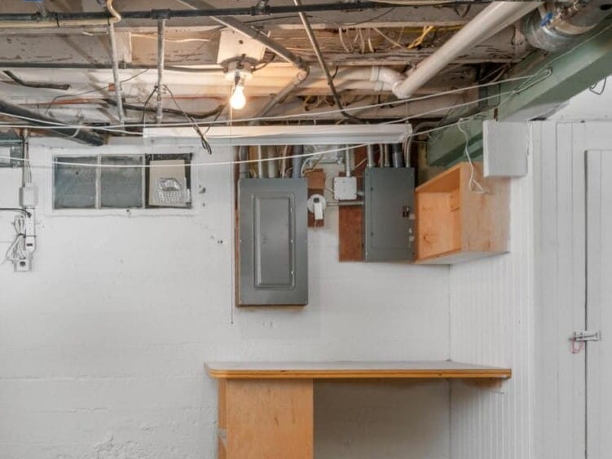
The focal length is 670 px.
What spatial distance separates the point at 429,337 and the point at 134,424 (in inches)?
66.2

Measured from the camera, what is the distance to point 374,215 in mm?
3791

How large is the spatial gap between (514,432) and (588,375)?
372mm

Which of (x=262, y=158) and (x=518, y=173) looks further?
(x=262, y=158)

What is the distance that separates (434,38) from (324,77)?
1.58ft

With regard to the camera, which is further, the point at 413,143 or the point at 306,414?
the point at 413,143

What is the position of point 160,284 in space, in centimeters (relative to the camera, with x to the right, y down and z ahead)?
(-79, 30, 358)

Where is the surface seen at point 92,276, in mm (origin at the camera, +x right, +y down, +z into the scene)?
(-1153, 248, 3499)

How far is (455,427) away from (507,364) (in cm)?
72

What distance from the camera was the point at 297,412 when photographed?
2.92 metres

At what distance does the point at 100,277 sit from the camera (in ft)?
11.5

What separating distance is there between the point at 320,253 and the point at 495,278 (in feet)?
2.98

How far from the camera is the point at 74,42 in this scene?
2.66 metres

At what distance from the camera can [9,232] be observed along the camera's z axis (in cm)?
342

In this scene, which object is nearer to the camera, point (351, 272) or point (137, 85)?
point (137, 85)

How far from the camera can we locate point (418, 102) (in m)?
3.52

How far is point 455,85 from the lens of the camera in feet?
11.4

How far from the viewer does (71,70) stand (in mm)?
2834

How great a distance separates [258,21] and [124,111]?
1307mm

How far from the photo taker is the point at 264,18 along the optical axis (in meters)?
2.38

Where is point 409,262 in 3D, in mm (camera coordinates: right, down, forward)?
(533, 200, 3854)
